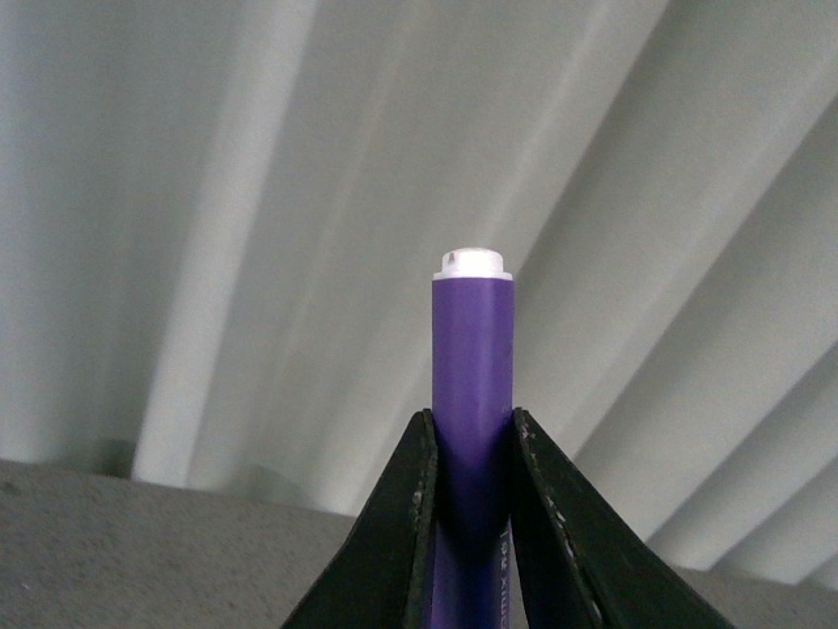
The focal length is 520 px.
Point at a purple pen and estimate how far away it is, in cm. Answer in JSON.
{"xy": [473, 287], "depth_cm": 9.0}
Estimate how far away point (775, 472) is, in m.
0.58
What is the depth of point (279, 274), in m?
0.38
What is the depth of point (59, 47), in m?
0.29
